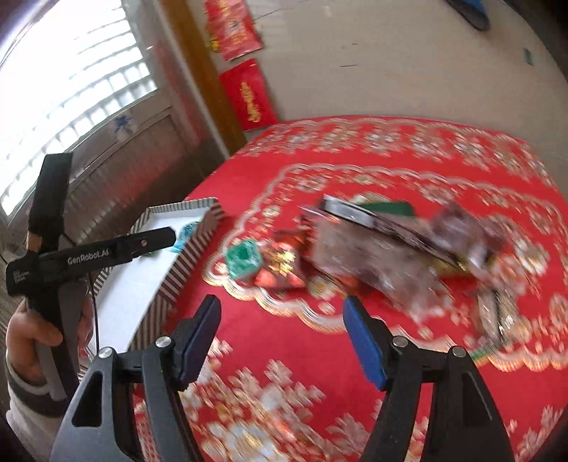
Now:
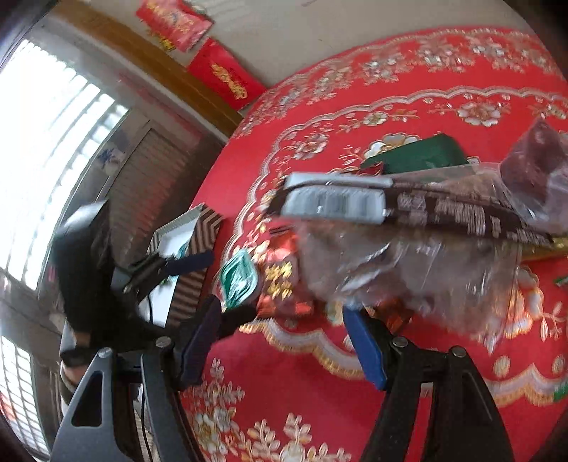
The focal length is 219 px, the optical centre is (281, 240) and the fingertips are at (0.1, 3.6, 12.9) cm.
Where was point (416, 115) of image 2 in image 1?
[392, 185]
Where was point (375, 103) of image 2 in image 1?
[366, 167]
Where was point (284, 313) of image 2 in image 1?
[280, 286]
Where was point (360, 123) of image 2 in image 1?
[352, 179]
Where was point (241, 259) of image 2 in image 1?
[250, 245]
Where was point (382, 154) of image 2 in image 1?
[363, 204]
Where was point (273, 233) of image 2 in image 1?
[278, 234]
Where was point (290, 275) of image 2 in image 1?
[292, 262]
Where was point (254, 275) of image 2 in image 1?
[260, 258]
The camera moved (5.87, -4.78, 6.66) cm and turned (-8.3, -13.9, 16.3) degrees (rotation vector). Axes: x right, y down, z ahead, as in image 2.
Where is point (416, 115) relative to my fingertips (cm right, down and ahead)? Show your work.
Same point in image 1: (392, 185)
Lens distortion: too large to triangulate
Depth ≈ 16.2 cm
Right of the camera ≈ 13.5 cm
Down from the camera ≈ -12.5 cm
Offset = (right, down, depth) - fingertips = (13.5, -12.5, 16.2) - (0.1, 3.6, 12.9) = (13.4, -16.1, 3.3) cm
If I closed now, would that point be between the fingertips? no
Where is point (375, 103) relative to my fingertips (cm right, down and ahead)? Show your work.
Same point in image 1: (366, 167)
Lens distortion: too large to triangulate
Depth ≈ 21.0 cm
Right of the camera ≈ 11.3 cm
Down from the camera ≈ -16.6 cm
Offset = (right, down, depth) - fingertips = (11.3, -16.6, 21.0) - (0.1, 3.6, 12.9) = (11.2, -20.2, 8.1) cm
If I closed now, would that point be between the fingertips? no
